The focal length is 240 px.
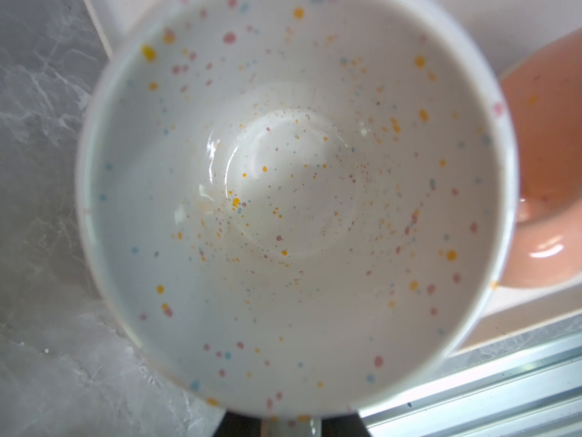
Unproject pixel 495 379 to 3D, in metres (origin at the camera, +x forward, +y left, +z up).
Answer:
(0.172, -0.142, -0.105)

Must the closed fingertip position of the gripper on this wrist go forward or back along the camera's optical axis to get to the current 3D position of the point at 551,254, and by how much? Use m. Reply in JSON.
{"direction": "back", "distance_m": 0.034}

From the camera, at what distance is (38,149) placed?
0.141 metres

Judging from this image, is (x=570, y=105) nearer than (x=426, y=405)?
Yes

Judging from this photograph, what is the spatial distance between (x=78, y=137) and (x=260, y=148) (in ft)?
0.351

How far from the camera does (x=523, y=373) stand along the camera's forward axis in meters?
0.171

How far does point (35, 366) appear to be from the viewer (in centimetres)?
16.9

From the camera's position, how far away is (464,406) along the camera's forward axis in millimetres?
176

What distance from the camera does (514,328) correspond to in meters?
0.149

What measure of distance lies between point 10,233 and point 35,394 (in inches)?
4.31

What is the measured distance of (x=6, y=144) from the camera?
0.141 meters

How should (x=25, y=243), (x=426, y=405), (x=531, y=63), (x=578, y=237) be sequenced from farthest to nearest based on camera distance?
(x=426, y=405), (x=25, y=243), (x=531, y=63), (x=578, y=237)

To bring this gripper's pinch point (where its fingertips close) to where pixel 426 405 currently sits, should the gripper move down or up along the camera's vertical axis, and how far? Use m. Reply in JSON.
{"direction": "down", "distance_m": 0.075}

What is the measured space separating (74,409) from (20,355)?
0.050 m

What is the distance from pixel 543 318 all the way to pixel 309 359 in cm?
16.2

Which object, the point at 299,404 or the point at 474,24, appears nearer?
the point at 299,404

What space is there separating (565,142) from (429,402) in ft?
0.583

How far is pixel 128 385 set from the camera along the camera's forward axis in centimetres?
17.1

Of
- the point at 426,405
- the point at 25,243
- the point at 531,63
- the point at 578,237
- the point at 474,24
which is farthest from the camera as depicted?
the point at 426,405

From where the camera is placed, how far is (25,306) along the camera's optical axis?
160 millimetres

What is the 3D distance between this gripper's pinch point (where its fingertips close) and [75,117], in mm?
165

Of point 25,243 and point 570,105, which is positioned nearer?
point 570,105

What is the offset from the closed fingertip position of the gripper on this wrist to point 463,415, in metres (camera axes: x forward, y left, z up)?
(0.082, -0.124, -0.082)

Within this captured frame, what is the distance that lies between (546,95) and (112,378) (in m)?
0.267

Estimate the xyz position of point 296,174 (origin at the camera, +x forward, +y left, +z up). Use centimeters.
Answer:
(13.5, -0.3, 2.3)

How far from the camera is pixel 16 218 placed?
0.490ft

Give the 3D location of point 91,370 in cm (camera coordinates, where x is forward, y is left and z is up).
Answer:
(16.9, 13.7, -9.8)
